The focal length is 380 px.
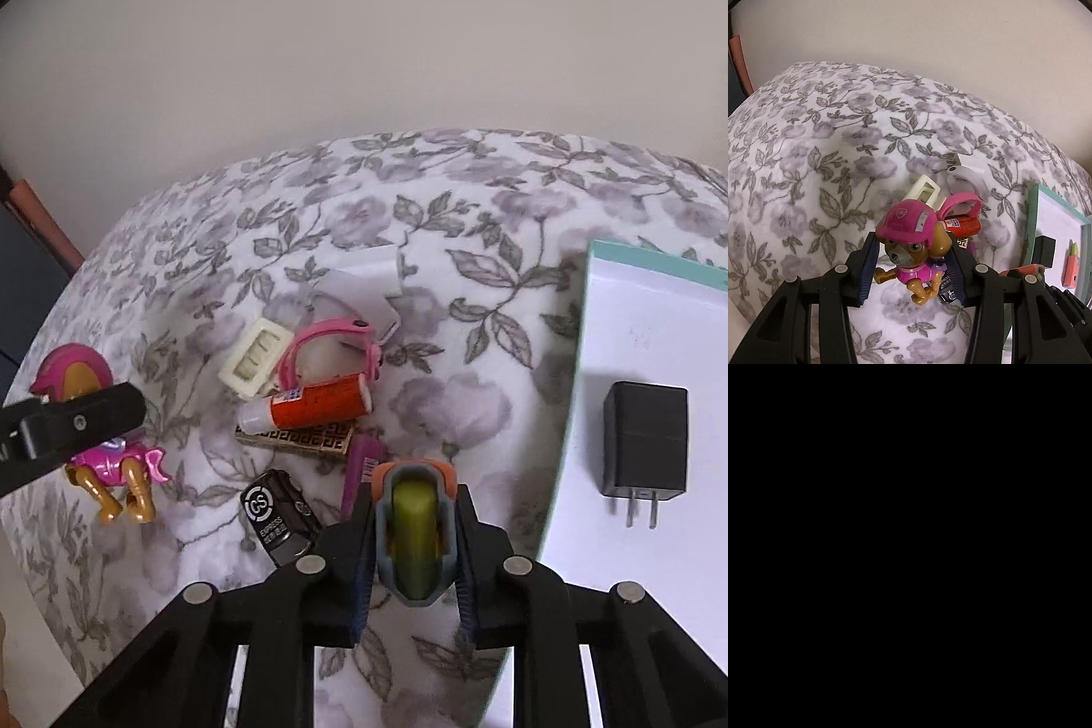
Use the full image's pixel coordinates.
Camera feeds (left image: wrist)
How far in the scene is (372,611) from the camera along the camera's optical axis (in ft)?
0.513

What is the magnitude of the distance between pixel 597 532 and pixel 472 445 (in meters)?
0.079

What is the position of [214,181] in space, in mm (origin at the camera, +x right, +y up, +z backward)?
(-257, 309, -546)

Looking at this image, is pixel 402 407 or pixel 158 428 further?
pixel 158 428

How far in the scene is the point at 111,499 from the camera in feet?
0.397

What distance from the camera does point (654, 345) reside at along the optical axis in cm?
17.3

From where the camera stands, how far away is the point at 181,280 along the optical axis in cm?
38.7

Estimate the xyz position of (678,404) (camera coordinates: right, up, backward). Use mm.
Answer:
(144, -15, -127)

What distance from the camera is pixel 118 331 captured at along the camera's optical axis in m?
0.388

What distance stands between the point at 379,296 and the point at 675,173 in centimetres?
34.3

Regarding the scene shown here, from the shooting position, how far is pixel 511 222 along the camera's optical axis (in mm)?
265

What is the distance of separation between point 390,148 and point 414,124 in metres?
0.062

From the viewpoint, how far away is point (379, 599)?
0.159 metres

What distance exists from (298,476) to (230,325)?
0.515ft

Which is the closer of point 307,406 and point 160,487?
point 307,406

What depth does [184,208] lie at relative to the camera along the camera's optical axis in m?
0.526

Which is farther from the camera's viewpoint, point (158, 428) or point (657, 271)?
point (158, 428)

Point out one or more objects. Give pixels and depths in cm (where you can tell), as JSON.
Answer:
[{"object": "orange carrot knife toy", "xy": [415, 539], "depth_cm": 8.7}, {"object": "black charger", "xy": [644, 439], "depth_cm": 12.8}, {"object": "teal-rimmed white tray", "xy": [586, 331]}]
